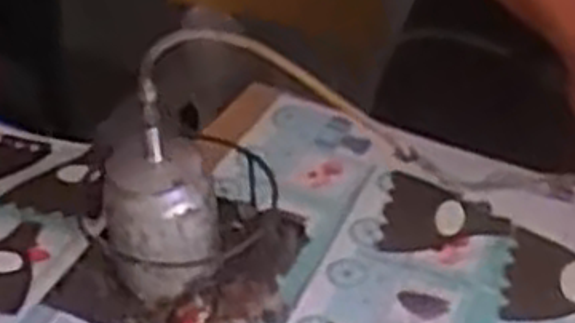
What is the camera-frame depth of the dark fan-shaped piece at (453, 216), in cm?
112.0
